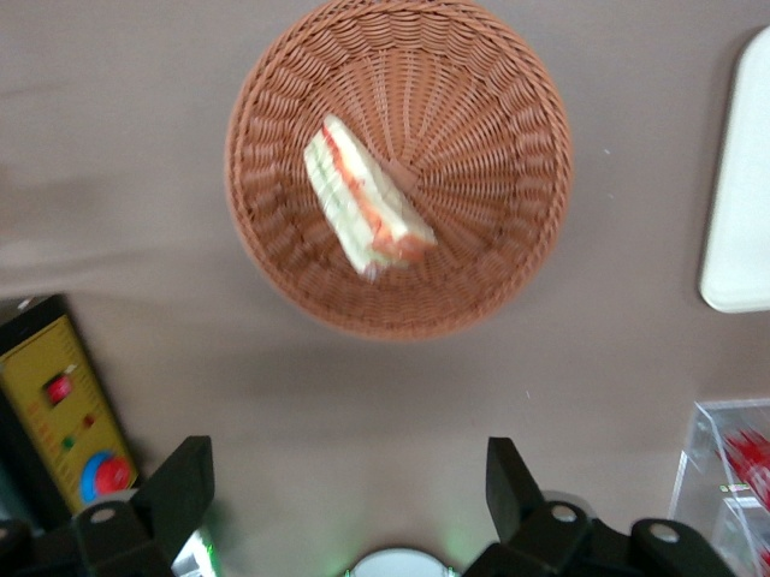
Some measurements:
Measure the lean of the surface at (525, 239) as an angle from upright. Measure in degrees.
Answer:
32
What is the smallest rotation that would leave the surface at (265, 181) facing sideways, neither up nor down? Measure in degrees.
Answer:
34
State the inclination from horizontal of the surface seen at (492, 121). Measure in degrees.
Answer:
4
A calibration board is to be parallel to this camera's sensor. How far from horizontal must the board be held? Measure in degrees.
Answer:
23
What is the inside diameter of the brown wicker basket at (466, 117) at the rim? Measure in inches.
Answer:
10.8
